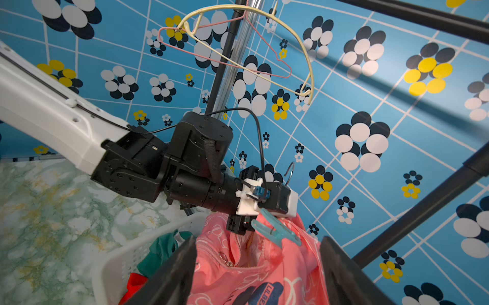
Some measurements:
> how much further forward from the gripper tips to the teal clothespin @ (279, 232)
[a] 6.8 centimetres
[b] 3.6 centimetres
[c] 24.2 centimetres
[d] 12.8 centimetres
[a]
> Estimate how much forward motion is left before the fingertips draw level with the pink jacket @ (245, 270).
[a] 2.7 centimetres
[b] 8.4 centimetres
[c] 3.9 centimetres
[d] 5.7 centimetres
[b]
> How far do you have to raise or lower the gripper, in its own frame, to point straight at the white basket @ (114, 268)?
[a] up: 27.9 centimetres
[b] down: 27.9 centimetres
[b]
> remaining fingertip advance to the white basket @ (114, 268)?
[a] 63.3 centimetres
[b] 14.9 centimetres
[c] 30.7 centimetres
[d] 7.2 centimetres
[b]
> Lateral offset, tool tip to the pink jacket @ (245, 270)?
Left: 1.4 centimetres
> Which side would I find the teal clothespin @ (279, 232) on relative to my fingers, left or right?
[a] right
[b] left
[a]
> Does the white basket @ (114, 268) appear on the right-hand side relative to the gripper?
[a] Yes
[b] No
[b]
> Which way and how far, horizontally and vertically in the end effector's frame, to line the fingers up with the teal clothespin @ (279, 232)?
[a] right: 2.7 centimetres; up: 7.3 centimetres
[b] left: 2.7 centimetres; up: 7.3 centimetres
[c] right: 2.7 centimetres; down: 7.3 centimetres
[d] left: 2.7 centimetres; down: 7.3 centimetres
[c]
